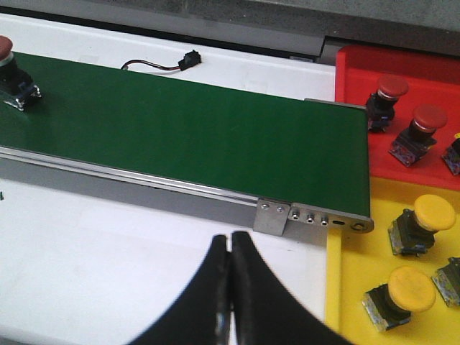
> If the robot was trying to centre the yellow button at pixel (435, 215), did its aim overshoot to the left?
yes
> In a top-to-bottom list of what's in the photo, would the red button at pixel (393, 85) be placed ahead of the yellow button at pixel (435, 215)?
yes
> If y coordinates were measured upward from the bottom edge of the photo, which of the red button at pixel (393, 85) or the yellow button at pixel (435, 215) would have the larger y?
the red button
